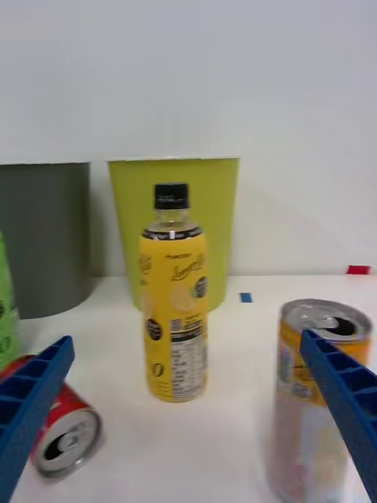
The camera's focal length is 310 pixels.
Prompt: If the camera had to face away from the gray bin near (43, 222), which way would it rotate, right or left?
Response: Right.

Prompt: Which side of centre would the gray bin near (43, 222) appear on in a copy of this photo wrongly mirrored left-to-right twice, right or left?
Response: Left.

